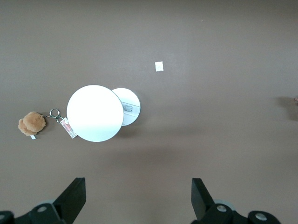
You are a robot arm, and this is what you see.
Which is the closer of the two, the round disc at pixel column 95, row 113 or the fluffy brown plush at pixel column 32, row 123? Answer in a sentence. When the round disc at pixel column 95, row 113 and the fluffy brown plush at pixel column 32, row 123 are compared by distance to the camera, the closer is the round disc.
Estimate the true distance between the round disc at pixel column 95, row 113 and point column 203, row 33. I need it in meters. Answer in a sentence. distance from the round disc at pixel column 95, row 113 to point column 203, row 33 is roughly 0.424 m
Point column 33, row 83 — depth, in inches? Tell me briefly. The depth of point column 33, row 83 is 22.8 in.
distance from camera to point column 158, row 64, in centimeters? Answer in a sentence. Seen from the camera, point column 158, row 64 lies at a depth of 57.7 cm.
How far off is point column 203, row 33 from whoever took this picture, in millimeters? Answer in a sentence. In camera coordinates, point column 203, row 33 has a depth of 567 mm.
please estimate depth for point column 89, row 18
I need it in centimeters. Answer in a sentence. From where the picture was taken, point column 89, row 18 is about 55.5 cm away.
